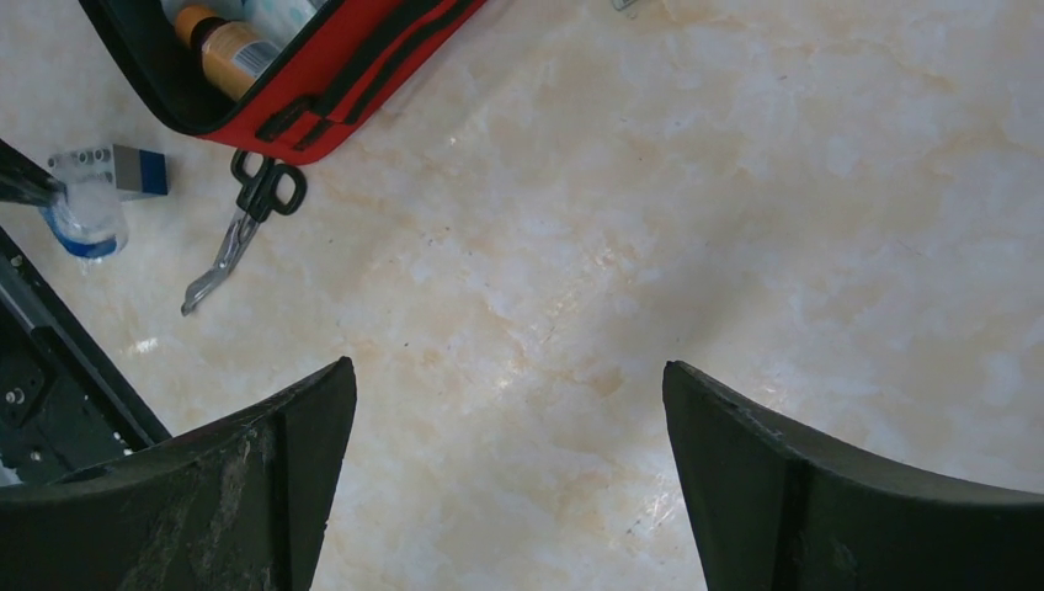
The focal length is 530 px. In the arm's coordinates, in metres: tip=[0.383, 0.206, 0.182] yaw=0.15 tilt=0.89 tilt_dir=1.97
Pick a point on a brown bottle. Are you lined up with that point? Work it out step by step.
Brown bottle: pixel (236, 54)
Spot straight below the gripper: (595, 330)
Error right in the image ≈ -0.201 m
Error up in the image ≈ 0.158 m
Image right, in the arm's axes = (cos(yaw), sin(yaw)) = (cos(0.15), sin(0.15)) = (0.989, 0.149)
Image up, in the arm's axes = (-sin(yaw), cos(yaw)) = (-0.149, 0.989)
Move = error right × image right + error up × image up = -0.201 × (0.989, 0.149) + 0.158 × (-0.149, 0.989) = (-0.222, 0.126) m
Goal = tip + move = (0.383, 0.206) + (-0.222, 0.126) = (0.161, 0.332) m
Length of the move = √((-0.222)² + 0.126²) = 0.255 m
Lined up (within 0.02 m)? 0.255 ≥ 0.02, so no
